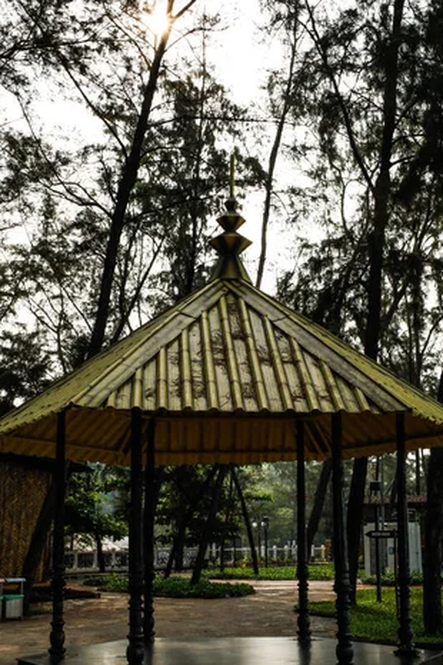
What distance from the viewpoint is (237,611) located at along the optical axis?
1599 cm

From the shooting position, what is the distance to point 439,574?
11568 millimetres

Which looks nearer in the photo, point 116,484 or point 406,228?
point 406,228

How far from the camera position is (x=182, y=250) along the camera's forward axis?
2111 cm

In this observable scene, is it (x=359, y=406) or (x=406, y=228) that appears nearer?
(x=359, y=406)

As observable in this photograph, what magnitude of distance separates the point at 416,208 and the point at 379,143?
168 centimetres

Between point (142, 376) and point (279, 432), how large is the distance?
12.3ft

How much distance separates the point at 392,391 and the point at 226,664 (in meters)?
2.82

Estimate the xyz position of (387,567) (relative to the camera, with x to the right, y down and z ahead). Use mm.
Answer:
(6007, 8451, 27185)

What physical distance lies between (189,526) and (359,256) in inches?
609

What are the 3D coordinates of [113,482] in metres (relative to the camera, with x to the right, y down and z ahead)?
(-3.99, 5.54, 28.02)

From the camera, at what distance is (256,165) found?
18784mm

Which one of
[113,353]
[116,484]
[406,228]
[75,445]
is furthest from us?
[116,484]

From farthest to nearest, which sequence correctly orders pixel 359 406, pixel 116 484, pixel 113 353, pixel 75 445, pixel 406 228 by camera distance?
1. pixel 116 484
2. pixel 406 228
3. pixel 75 445
4. pixel 113 353
5. pixel 359 406

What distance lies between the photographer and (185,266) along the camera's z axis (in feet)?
70.8

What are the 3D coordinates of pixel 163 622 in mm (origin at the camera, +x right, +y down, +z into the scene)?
(-1070, 5361, 13896)

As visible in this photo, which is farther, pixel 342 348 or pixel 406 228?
pixel 406 228

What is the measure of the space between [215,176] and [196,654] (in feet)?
42.7

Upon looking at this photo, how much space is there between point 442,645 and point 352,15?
486 inches

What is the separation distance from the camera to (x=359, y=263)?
16850 millimetres

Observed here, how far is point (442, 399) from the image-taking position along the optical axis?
11.9 metres

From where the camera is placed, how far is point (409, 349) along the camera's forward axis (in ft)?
86.0

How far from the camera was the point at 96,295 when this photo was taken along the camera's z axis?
82.3ft
